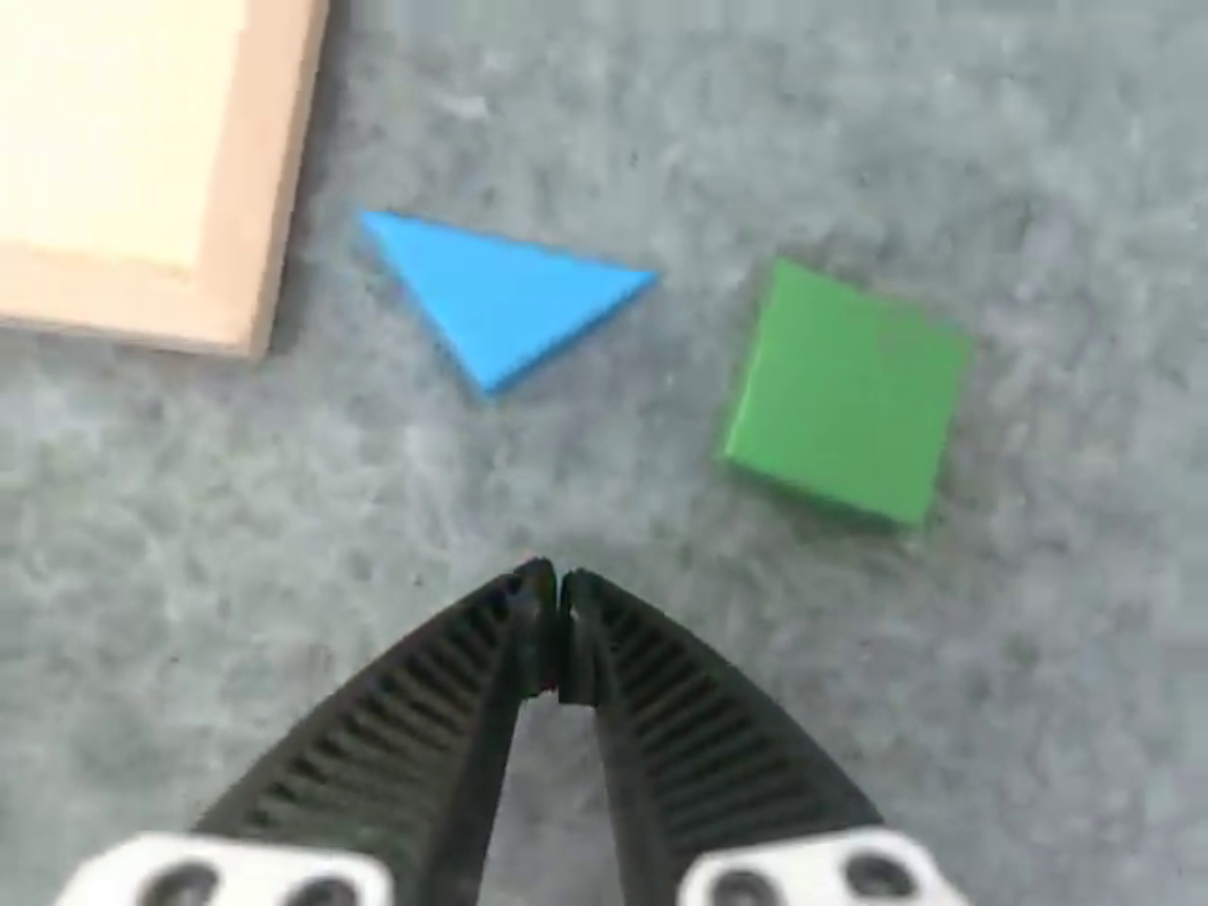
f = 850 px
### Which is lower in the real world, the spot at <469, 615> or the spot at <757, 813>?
It's the spot at <469, 615>.

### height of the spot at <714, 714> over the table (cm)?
Its height is 4.2 cm.

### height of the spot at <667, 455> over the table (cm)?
Its height is 0.0 cm.

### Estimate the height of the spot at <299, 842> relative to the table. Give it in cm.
It's 5.5 cm up.

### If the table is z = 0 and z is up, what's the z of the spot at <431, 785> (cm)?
It's 4.8 cm up.

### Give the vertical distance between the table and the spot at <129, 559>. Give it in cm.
It's 0.0 cm up.

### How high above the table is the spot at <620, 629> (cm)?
Its height is 2.4 cm.

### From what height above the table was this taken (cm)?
The camera is at 13.9 cm.

